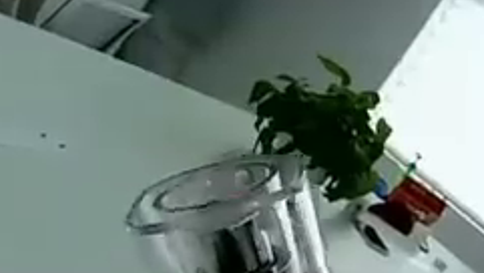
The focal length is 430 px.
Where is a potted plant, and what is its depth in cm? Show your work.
Position in the image: (326, 125)
Opposite edges: (264, 81), (374, 162)
Span in pixels = sqrt((374 - 264)**2 + (162 - 81)**2) = 137 px
Real span ~ 34.4 cm
Depth = focal length * real span / span in pixels = 430 * 34.4 / 137 = 108.0 cm
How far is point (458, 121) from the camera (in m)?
2.398
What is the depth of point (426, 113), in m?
2.503
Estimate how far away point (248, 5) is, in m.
3.188
